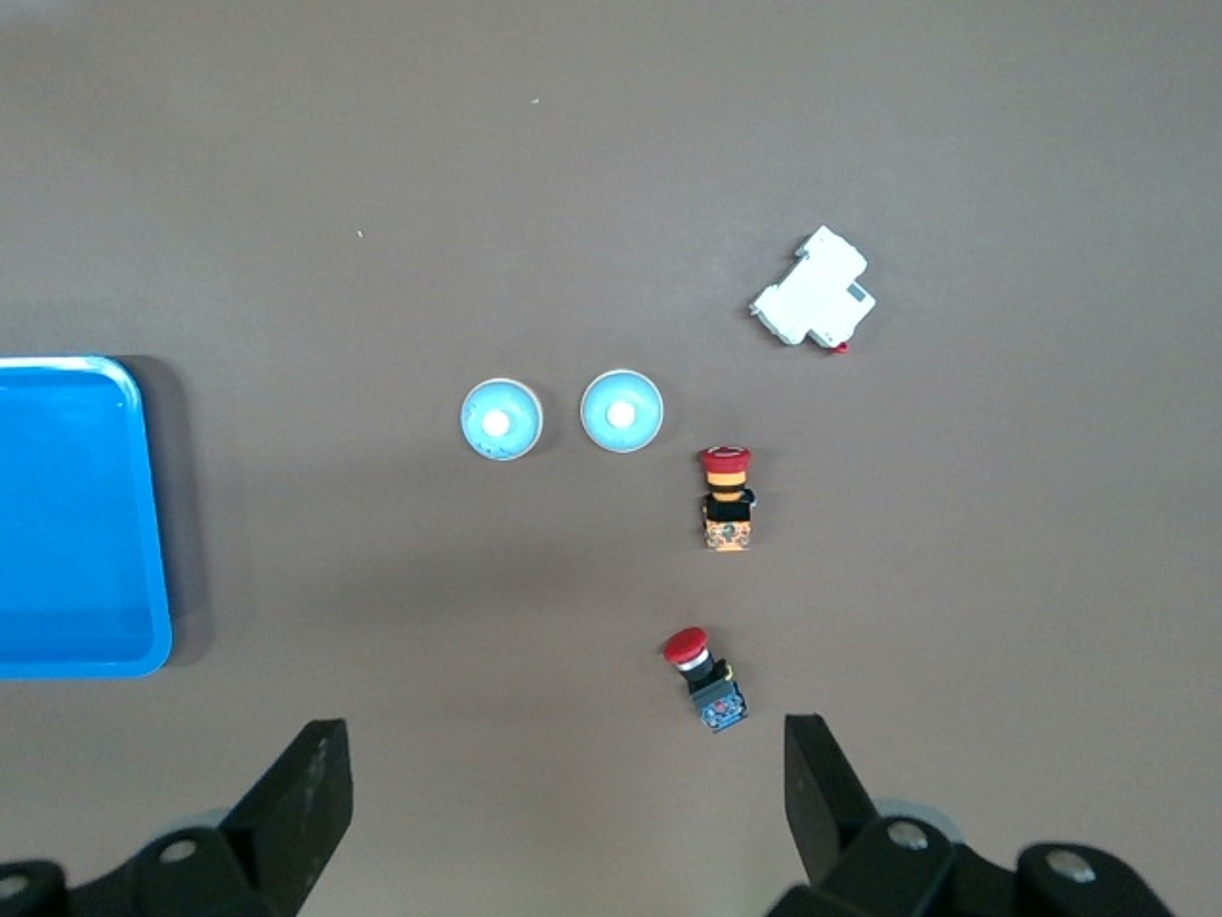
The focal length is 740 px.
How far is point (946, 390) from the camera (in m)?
0.567
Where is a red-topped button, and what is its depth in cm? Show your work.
Position in the image: (684, 648)
Opposite edges: (664, 656), (705, 636)
Size in the image = sqrt((705 - 664)^2 + (656 - 636)^2) = 46 px
Actual size ≈ 3.6 cm
Distance from the camera = focal length * actual size / size in the image = 740 * 3.6 / 46 = 57.9 cm
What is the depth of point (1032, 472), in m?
0.573
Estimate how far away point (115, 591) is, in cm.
62.3
